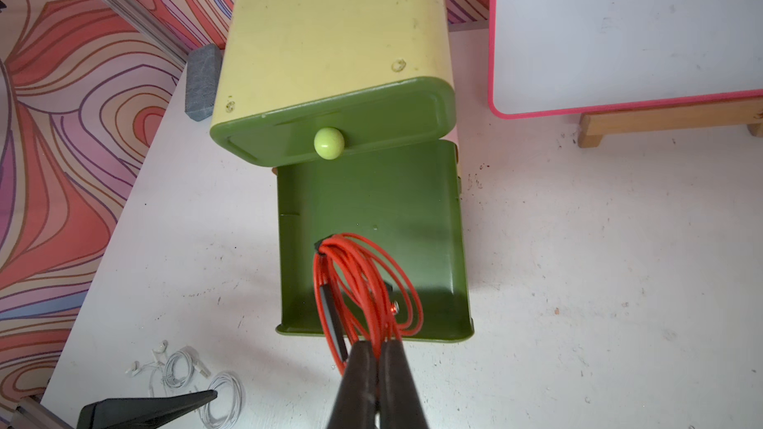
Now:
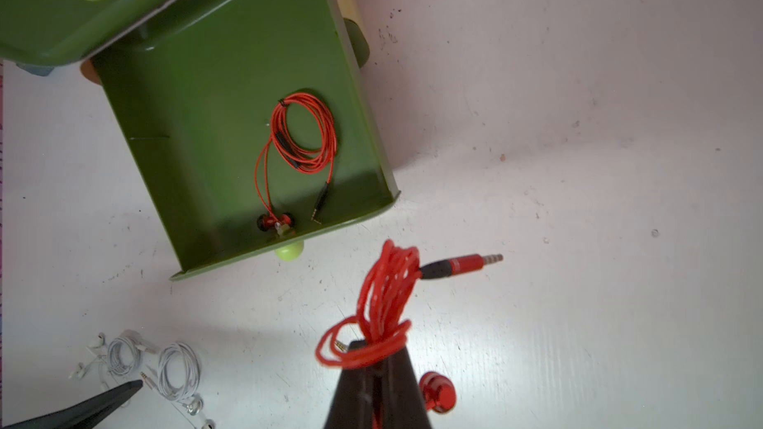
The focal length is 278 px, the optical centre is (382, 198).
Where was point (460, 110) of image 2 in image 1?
[525, 258]
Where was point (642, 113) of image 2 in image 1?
[686, 315]
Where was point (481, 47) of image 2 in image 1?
[551, 214]
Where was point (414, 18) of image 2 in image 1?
[499, 174]
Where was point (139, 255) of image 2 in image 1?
[222, 284]
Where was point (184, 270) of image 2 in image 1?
[284, 326]
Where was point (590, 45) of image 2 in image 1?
[644, 244]
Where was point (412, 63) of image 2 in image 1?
[491, 208]
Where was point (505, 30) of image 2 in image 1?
[573, 208]
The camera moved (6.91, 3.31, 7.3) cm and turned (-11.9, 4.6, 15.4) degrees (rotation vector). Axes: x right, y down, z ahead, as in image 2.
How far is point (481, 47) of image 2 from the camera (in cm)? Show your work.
Same point in image 1: (551, 214)
Lens distortion: small, but non-square pixels can throw off triangulation
Depth by eye ~ 26.6 cm
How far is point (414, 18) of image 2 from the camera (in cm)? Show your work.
Same point in image 1: (499, 174)
Lens distortion: small, but non-square pixels can throw off triangulation
Depth by eye ~ 28.5 cm
